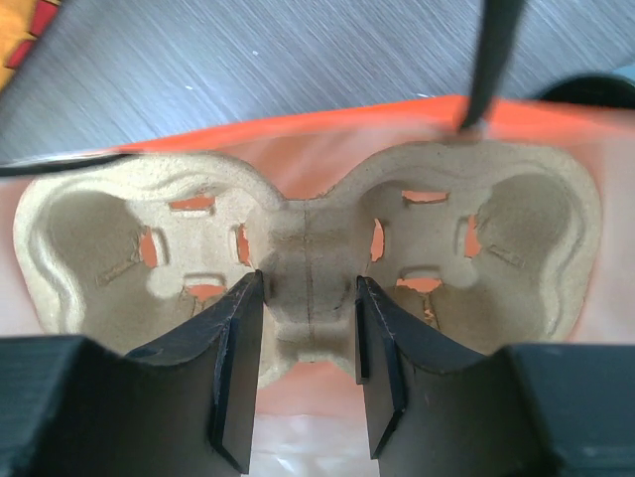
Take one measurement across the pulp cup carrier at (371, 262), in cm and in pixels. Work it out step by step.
Actual span ≈ 20.7 cm
Opposite edges: (24, 278), (595, 253)
Apparent span = √((595 − 24)² + (278 − 253)²) = 572 px
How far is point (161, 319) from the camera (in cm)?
17.9
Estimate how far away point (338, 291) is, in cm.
14.4
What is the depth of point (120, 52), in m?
0.38
